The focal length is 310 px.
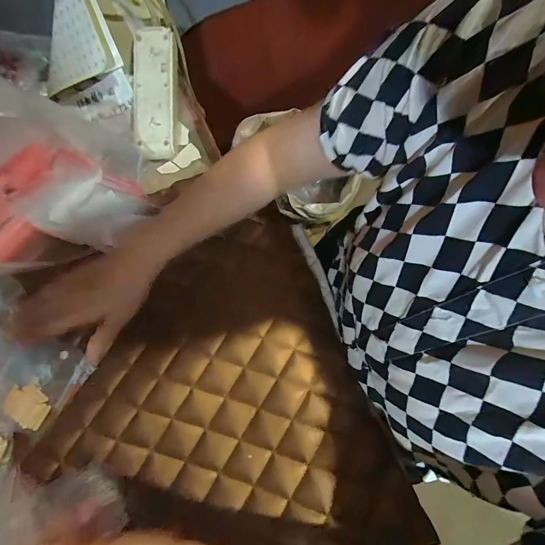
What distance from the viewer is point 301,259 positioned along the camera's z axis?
1.492 ft

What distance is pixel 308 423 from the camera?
0.370m

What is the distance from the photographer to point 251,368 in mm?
383

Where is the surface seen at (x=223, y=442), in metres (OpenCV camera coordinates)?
(-0.058, 0.202, 0.364)

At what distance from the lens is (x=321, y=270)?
1.495ft

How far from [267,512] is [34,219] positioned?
0.477 meters

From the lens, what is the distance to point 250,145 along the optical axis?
0.380 meters

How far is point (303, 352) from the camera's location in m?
0.395

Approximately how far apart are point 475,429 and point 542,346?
0.278 ft

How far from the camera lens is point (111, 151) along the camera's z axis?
47.9cm

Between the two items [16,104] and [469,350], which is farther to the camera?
[16,104]

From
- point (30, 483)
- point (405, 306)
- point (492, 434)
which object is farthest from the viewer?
point (30, 483)

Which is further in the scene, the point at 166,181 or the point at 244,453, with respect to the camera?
the point at 166,181

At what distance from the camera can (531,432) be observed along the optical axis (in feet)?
0.692

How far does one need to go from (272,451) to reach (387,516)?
13.6cm

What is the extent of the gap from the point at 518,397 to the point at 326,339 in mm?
215

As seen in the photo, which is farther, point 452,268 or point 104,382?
point 104,382

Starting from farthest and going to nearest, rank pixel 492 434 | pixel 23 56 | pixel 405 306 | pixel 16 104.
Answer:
pixel 23 56 → pixel 16 104 → pixel 405 306 → pixel 492 434

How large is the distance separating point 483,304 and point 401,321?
0.073 metres

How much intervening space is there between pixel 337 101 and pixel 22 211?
16.88 inches

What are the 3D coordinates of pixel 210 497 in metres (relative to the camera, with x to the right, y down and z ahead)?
(-0.071, 0.254, 0.344)

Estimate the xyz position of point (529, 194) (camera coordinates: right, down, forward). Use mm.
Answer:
(152, -46, 198)

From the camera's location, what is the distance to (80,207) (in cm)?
44.4
